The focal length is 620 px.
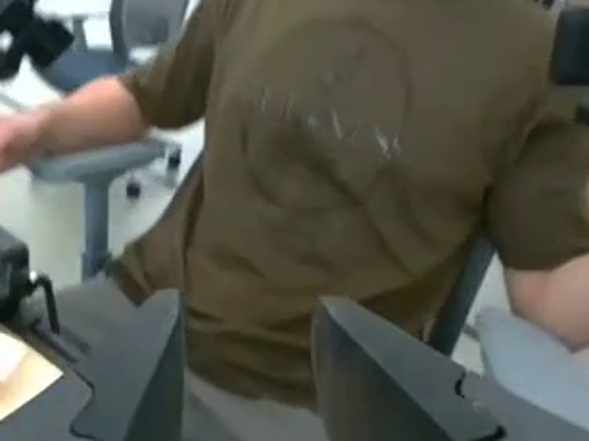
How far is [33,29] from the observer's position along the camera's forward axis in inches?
25.11

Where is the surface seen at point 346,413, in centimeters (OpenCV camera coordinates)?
(0.7, 2.7, 9.1)

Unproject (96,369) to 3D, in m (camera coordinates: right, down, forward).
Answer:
(-0.024, 0.018, 0.072)

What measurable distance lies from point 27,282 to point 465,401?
1.329ft

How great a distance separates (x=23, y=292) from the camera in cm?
41.7

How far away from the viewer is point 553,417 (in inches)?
2.71

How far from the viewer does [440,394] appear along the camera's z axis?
2.84 inches

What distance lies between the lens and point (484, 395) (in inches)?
2.85

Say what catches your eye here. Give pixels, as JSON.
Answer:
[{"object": "person", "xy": [380, 146]}]

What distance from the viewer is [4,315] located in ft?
1.354

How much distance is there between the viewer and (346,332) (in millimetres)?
90

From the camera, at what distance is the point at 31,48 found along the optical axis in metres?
0.646
